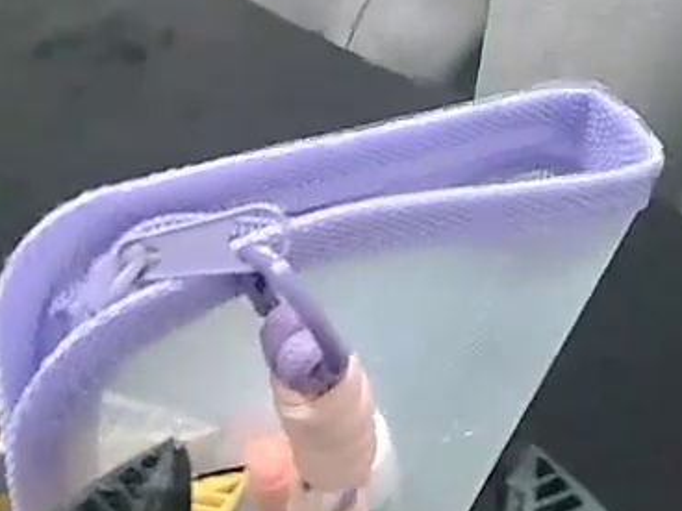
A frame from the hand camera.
Operator: In this picture, how far from the camera is the spot at pixel x=430, y=299?
Robot: 16.7 cm
Operator: Please report the distance between the lens and the spot at pixel x=560, y=393.
Robot: 36.3 cm
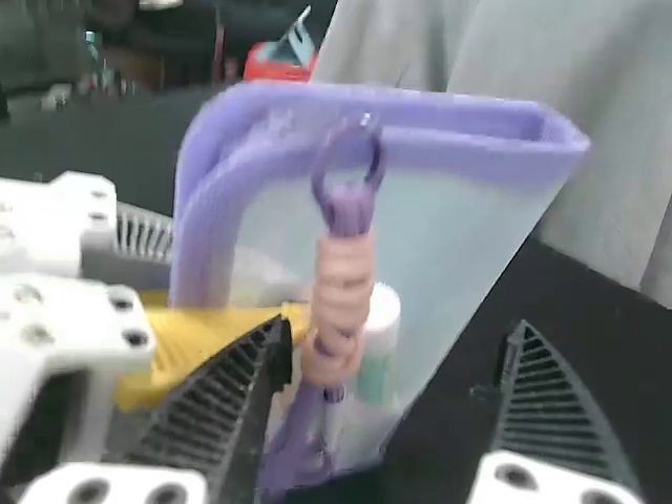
Operator: In this picture, how far from the camera is the spot at pixel x=188, y=63?
Robot: 167.1 cm
Operator: Please report the distance between the lens and the spot at pixel x=82, y=475.
Robot: 7.5 cm
